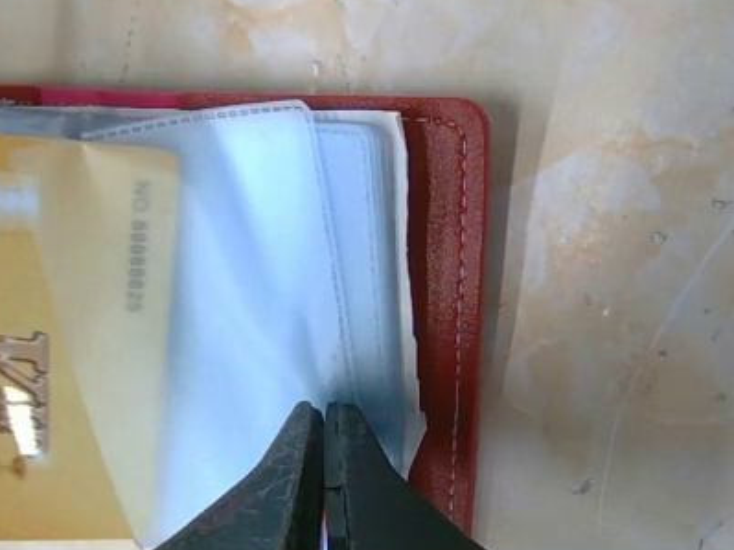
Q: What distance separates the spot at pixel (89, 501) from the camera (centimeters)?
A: 15.8 centimeters
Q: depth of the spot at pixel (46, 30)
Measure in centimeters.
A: 17.8 centimeters
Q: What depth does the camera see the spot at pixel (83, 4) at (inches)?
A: 6.8 inches
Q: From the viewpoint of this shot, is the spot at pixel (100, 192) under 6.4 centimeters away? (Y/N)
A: N
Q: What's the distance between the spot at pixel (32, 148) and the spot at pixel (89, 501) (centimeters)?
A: 7.1 centimeters
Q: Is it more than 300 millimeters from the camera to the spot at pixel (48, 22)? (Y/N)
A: N
